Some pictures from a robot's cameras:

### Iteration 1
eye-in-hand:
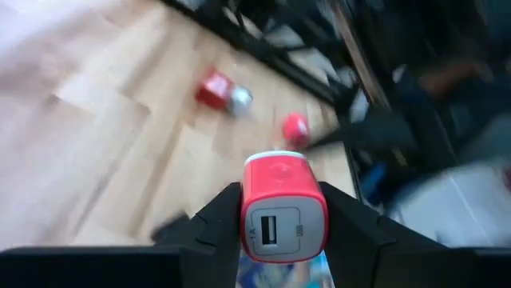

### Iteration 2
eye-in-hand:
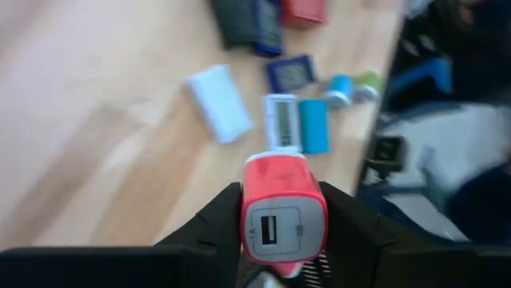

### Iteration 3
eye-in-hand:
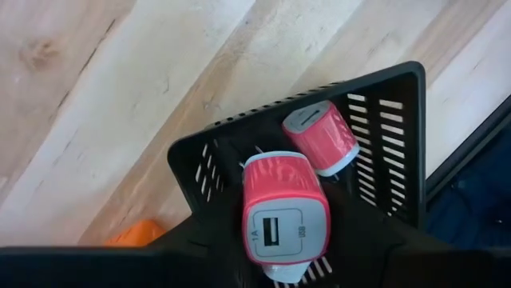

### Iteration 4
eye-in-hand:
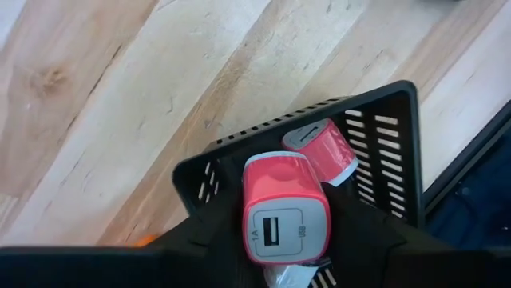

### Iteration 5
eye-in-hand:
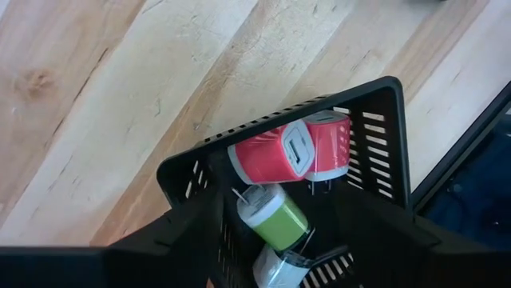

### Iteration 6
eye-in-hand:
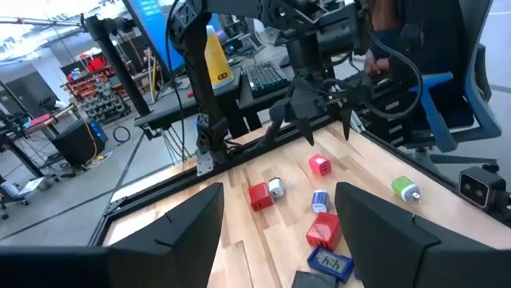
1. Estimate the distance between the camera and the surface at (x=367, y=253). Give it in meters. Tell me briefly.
Estimated at 0.08 meters.
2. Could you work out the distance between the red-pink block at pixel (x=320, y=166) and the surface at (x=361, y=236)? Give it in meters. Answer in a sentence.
They're about 0.50 meters apart.
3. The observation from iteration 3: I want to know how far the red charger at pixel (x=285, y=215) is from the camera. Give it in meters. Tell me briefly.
0.08 meters, roughly.
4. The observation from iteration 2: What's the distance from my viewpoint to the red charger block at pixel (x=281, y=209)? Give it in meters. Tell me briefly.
Depth: 0.08 meters.
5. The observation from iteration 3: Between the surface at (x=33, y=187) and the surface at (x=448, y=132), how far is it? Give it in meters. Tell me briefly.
roughly 0.28 meters
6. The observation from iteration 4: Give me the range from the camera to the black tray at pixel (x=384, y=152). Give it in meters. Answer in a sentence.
Its depth is about 0.14 meters.
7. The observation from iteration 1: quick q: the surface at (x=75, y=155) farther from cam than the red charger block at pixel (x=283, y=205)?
yes
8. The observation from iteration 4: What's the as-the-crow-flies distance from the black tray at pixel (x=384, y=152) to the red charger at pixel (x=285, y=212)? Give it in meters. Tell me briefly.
~0.09 meters
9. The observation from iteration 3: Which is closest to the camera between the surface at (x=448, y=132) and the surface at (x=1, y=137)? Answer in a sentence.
That's the surface at (x=1, y=137).
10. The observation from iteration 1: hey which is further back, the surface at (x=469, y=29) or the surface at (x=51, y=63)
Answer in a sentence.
The surface at (x=51, y=63) is the more distant one.
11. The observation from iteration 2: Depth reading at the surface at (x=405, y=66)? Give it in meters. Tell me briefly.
Looks like 0.73 meters.
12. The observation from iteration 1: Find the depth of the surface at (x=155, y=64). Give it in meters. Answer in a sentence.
It's about 0.38 meters away.
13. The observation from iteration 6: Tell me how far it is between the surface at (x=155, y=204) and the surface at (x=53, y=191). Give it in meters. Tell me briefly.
Around 4.21 meters, point to point.
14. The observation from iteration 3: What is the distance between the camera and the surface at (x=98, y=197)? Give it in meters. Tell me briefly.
Somewhere near 0.16 meters.
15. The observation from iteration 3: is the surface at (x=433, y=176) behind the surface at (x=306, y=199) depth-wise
yes
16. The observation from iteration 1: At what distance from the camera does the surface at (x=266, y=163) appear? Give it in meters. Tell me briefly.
Roughly 0.10 meters from the viewpoint.
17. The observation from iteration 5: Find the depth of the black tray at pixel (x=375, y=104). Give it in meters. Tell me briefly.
Approximately 0.13 meters.
